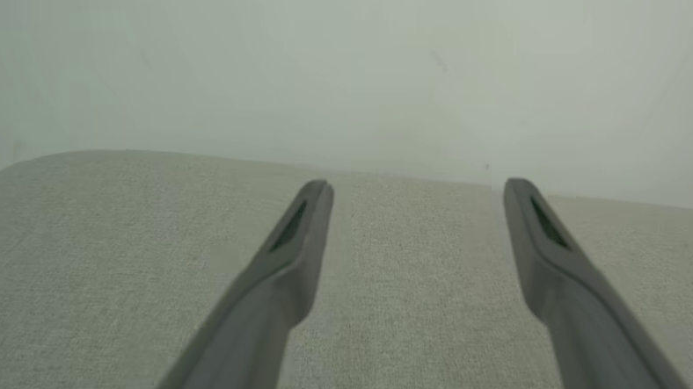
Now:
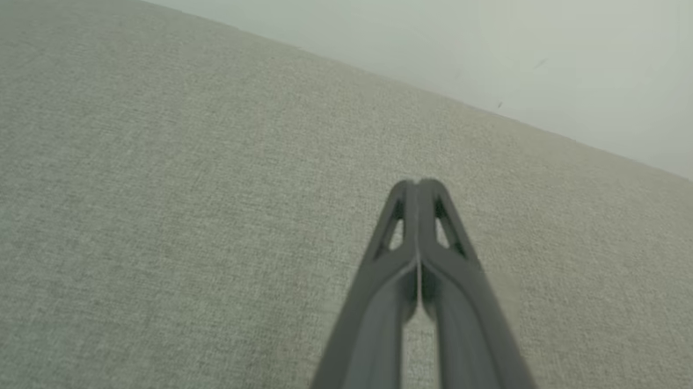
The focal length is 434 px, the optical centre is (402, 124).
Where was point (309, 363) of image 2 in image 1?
out of view
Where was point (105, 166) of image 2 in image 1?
[93, 342]
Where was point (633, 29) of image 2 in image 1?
[598, 71]
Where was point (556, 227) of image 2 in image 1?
hidden
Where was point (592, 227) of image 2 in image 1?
hidden
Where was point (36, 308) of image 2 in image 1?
out of view
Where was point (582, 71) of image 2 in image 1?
[561, 120]
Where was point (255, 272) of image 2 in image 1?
out of view
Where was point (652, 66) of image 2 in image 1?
[626, 101]
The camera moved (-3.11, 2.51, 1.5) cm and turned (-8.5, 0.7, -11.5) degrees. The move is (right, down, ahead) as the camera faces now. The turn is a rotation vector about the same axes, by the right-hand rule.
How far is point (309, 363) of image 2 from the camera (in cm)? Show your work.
In image 1: out of view, so can't triangulate
Depth ≈ 16.8 cm
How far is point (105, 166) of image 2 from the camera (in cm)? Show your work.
In image 1: (93, 342)
Lens distortion: too large to triangulate
Depth ≈ 21.3 cm
